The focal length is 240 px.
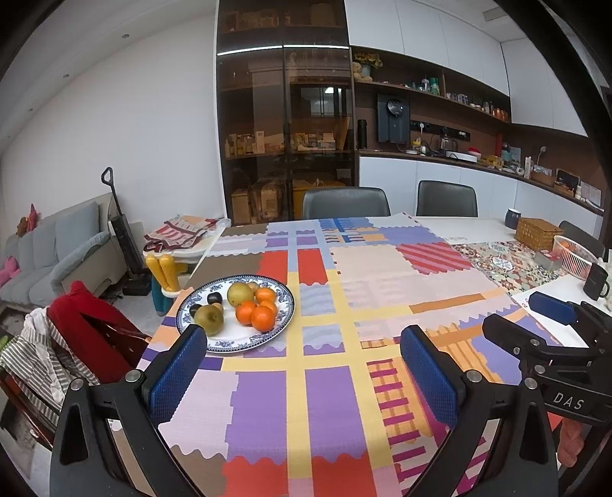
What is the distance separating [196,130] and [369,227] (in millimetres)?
1475

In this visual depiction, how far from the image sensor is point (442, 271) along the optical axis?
498mm

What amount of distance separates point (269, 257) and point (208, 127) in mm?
1414

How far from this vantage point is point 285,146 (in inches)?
50.79

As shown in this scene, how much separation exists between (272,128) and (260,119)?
9.6 cm

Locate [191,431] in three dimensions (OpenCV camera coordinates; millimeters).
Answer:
(-132, 202, 199)

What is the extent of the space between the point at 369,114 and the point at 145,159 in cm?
179.6

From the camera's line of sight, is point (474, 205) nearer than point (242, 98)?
Yes

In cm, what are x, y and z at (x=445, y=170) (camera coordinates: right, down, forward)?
(94.7, -59.6, 127.6)

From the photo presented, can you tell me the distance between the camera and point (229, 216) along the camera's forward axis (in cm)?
146.2

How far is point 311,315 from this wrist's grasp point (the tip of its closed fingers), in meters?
0.272

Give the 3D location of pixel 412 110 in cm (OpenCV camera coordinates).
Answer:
(86.4, -118.9, 144.7)

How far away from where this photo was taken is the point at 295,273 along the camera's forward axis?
52.6cm

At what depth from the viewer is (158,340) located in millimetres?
328

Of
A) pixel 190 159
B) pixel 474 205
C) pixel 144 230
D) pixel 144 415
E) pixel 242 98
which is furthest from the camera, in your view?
pixel 144 230

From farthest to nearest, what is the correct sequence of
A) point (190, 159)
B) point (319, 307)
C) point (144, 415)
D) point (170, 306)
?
point (190, 159) → point (170, 306) → point (319, 307) → point (144, 415)

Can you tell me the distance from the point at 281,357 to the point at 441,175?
1.526 metres

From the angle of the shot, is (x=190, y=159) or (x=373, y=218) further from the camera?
(x=190, y=159)

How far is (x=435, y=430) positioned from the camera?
0.186 metres

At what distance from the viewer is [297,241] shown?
686 mm

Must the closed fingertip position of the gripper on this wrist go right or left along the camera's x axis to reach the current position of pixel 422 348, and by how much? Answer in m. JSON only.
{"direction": "right", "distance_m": 0.051}

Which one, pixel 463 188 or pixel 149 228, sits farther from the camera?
pixel 149 228

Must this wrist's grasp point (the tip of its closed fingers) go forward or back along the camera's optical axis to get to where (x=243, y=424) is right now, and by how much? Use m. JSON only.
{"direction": "forward", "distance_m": 0.088}

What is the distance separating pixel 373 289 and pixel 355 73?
1443mm

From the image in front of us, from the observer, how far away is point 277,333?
338 mm

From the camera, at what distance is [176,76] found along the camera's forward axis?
1195 millimetres

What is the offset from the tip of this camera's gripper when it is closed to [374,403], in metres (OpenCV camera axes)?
(0.086, 0.138, 0.106)
